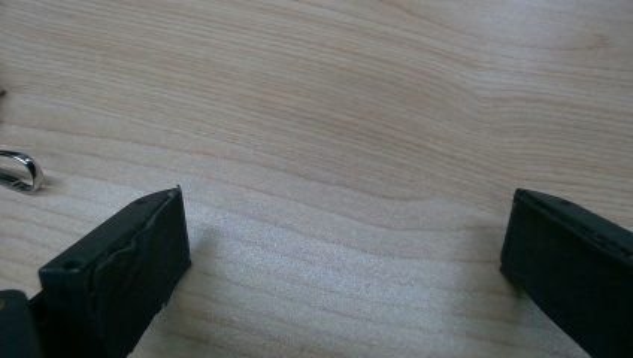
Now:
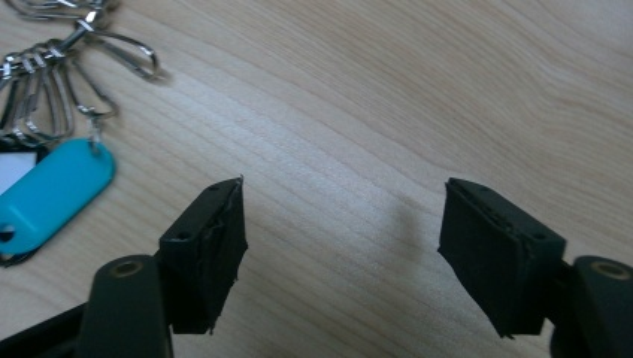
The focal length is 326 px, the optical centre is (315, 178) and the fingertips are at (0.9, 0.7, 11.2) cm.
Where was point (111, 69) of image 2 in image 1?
out of view
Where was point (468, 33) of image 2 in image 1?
[379, 62]
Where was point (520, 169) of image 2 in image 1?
[486, 177]
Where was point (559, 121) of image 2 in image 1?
[504, 119]
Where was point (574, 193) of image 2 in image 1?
[554, 186]
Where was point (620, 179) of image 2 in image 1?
[594, 159]
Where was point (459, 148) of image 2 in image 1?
[411, 173]
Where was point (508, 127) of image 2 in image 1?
[455, 138]
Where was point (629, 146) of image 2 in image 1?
[585, 125]
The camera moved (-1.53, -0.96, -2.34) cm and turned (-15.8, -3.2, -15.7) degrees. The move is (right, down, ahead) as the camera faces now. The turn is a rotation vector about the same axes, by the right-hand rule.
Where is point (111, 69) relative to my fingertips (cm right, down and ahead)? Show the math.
Same point in image 1: out of view, so can't triangulate
Estimated depth ≈ 12.8 cm
Right of the camera = (x - centre x) × depth / focal length = (111 - 315) × 12.8 / 326 = -8.0 cm
Down from the camera = (y - centre y) × depth / focal length = (69 - 178) × 12.8 / 326 = -4.3 cm
Offset = (right, down, depth) - fingertips = (-8.0, -4.3, 12.8) - (0.9, 0.7, 11.2) = (-8.9, -5.0, 1.6) cm
Would closing now pinch that exact spot? no
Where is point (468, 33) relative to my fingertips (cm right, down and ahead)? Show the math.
Same point in image 1: (379, 62)
Lens distortion: small
With the camera's turn undone = (379, 62) rotated by (15.8, 3.2, 15.7) degrees = (456, -26)
Parallax in y = -26 - 33 = -59 px
Pixels from centre = -26 - 178 = -204 px
Depth = (focal length × move down - pixels from centre × move ahead) / parallax = (326 × (-0.96) - (-204) × (-2.34)) / (-59) = (-312.96 - 477.36) / (-59) = -790.32 / (-59) = 13.4 cm
Right of the camera = (x - centre x) × depth / focal length = (468 - 315) × 13.4 / 326 = 6.3 cm
Down from the camera = (y - centre y) × depth / focal length = (33 - 178) × 13.4 / 326 = -6.0 cm
Offset = (right, down, depth) - fingertips = (6.3, -6.0, 13.4) - (0.9, 0.7, 11.2) = (5.4, -6.7, 2.2) cm
Would closing now pinch that exact spot? no
